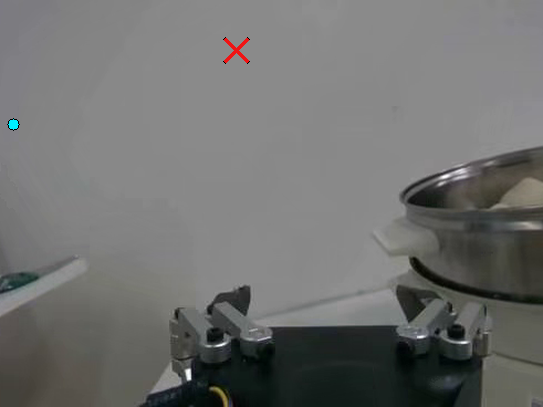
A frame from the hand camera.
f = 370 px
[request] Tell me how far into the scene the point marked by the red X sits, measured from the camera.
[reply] 66.5 cm
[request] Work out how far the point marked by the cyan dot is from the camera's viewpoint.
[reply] 75.5 cm
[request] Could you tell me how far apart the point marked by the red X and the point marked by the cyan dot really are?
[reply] 46.4 cm
